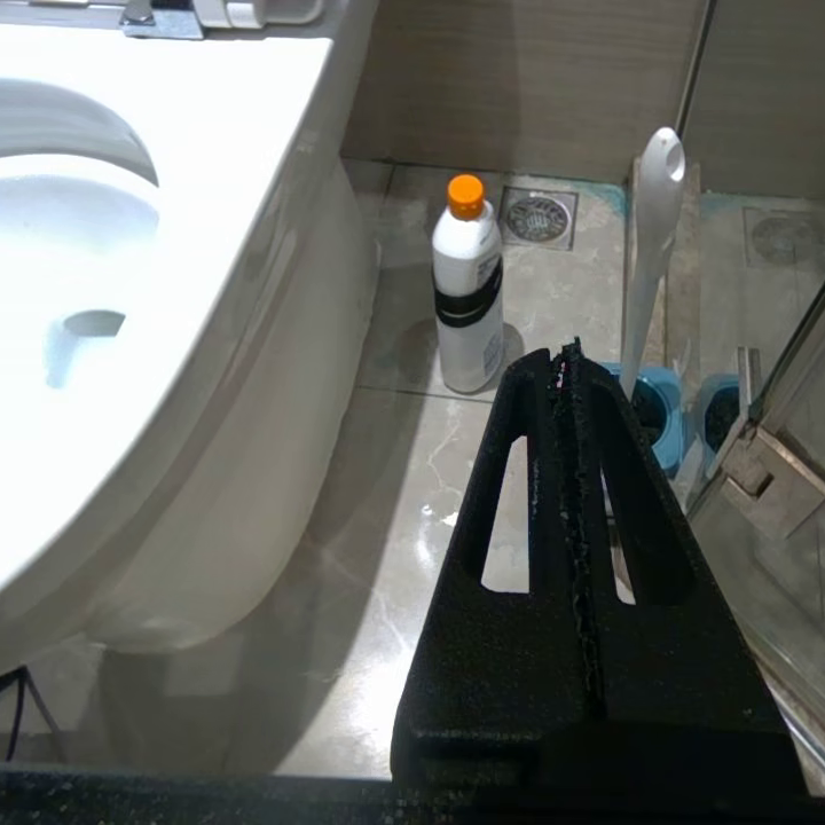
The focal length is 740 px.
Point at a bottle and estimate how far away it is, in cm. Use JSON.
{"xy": [468, 236], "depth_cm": 64.4}
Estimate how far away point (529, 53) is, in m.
0.84
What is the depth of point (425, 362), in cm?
85.4
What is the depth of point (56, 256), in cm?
58.7
